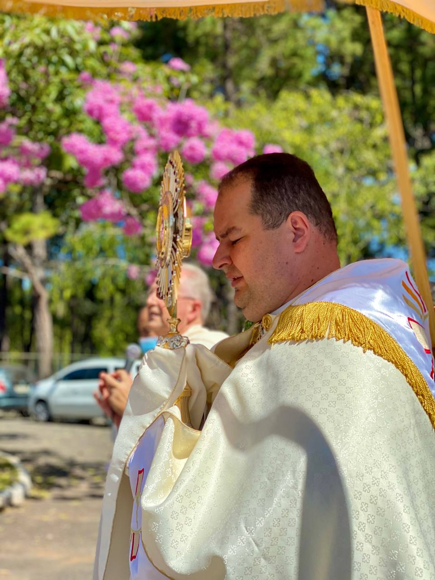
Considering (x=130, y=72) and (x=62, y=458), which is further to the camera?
(x=62, y=458)

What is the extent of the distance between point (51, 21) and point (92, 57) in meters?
0.63

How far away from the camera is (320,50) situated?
2078 cm

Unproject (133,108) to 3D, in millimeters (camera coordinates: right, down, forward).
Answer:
(-844, -1823, 8055)

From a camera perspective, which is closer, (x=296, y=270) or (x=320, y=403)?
(x=320, y=403)

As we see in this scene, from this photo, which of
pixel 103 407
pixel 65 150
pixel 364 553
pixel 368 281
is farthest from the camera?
pixel 65 150

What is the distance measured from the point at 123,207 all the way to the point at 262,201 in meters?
6.64

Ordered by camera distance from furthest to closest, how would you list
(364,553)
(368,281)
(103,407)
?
(103,407), (368,281), (364,553)

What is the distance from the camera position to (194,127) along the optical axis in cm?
783

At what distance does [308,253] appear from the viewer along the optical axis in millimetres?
2203

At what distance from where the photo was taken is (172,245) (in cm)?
232

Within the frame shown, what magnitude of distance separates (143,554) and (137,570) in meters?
0.05

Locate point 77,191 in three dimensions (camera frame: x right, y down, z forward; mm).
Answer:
(-1705, -1193, 9750)

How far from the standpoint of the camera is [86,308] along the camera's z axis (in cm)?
4134

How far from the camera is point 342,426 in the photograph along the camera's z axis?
5.71 ft

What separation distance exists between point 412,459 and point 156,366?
758 millimetres

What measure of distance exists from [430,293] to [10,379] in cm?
2037

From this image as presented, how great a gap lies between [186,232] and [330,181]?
11.6 meters

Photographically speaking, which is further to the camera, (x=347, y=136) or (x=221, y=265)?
(x=347, y=136)

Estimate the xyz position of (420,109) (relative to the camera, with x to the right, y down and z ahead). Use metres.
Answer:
(5.31, -4.70, 20.94)

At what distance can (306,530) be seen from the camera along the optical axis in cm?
174

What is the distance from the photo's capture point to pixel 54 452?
14344mm

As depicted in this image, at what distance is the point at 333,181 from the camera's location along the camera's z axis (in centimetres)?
1373
